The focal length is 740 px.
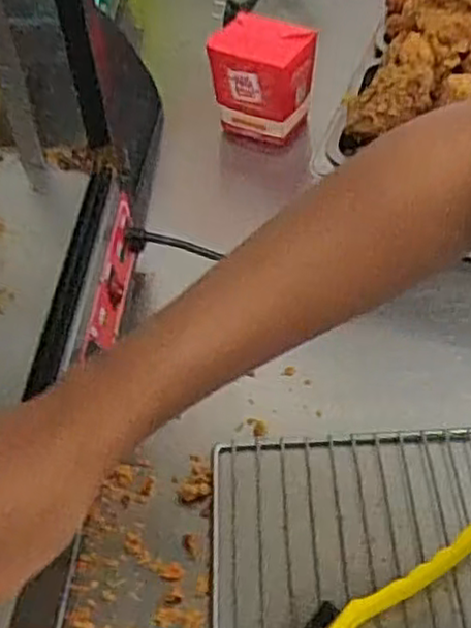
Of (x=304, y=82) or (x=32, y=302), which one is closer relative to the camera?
(x=32, y=302)

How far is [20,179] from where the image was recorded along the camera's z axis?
676 mm

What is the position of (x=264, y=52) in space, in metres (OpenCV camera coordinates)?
(0.034, -0.283, 0.844)

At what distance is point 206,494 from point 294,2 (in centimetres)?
102.4

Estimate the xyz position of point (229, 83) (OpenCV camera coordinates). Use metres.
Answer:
(-0.004, -0.263, 0.887)

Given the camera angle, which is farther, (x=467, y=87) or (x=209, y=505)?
(x=467, y=87)

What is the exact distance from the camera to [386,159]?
370 mm

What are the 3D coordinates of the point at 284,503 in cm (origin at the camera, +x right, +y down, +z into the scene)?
(4.0, 15.4, 58.5)

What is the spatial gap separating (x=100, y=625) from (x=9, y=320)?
23.3 cm

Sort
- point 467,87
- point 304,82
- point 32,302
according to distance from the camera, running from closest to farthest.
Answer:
point 32,302 < point 467,87 < point 304,82

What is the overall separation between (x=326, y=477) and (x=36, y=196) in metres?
0.346

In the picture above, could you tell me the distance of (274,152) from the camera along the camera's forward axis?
0.921m

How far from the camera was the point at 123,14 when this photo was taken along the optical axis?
118.1cm

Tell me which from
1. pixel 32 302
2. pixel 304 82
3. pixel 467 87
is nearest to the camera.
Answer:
pixel 32 302

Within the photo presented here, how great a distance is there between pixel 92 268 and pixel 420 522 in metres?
0.343

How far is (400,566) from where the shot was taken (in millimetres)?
542

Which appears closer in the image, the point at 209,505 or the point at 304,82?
the point at 209,505

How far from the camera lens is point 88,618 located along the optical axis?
0.527 metres

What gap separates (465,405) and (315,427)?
0.458 feet

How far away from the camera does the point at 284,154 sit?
91.2 cm

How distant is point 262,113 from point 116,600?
1.920ft

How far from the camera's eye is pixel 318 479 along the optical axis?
1.972 feet

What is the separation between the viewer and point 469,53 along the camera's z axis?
0.725 m
